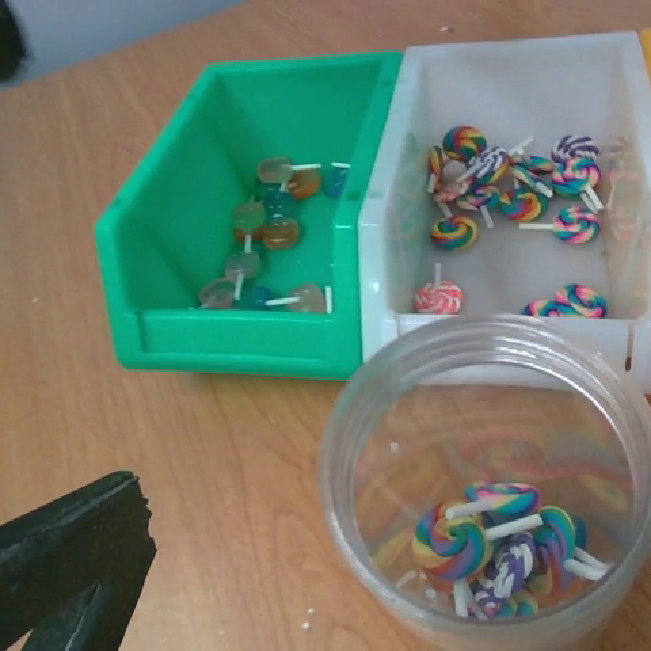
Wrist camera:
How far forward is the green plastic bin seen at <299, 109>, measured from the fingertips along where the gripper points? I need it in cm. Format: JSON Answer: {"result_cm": 26.8}
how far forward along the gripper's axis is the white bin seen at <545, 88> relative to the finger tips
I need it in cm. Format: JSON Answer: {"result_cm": 24.3}
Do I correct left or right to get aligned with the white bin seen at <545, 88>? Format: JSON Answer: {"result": "right"}
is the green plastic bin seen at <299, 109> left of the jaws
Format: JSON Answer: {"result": true}
